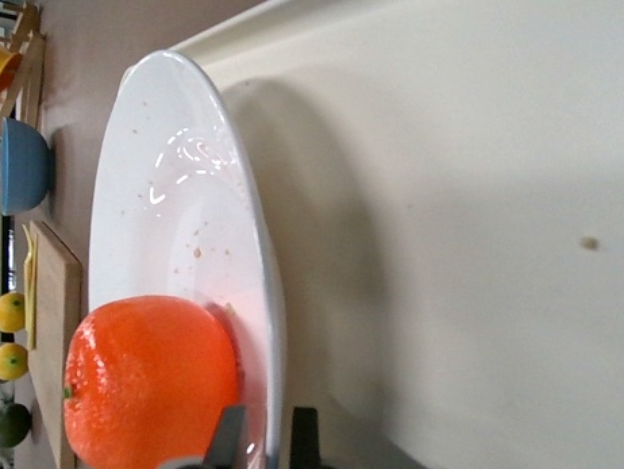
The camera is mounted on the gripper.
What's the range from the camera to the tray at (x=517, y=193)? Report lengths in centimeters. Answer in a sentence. The estimated depth of the tray at (x=517, y=193) from the camera is 11.0cm.
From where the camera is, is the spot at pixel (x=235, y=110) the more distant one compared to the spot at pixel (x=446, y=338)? yes
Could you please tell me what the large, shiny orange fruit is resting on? A white plate
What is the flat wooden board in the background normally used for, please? Cutting food
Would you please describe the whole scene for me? A shiny orange fruit sits on a white plate with a few crumbs, beside a wide, plain cream-coloured surface like a tray. In the background there is a blue bowl, a wooden board, two yellow fruits and a dark green one on a brownish surface. The picture appears to be turned on its side, and dark gripper tips are visible at its edge.
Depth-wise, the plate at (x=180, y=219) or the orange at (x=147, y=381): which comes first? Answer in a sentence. In the comparison between the plate at (x=180, y=219) and the orange at (x=147, y=381), the closer to the camera is the orange.
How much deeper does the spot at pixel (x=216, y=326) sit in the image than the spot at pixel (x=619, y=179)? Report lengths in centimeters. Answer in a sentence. From the viewpoint, the spot at pixel (x=216, y=326) is farther than the spot at pixel (x=619, y=179) by approximately 11.4cm.
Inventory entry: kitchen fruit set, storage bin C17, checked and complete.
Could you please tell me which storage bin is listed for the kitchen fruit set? The kitchen fruit set is listed in storage bin C17.
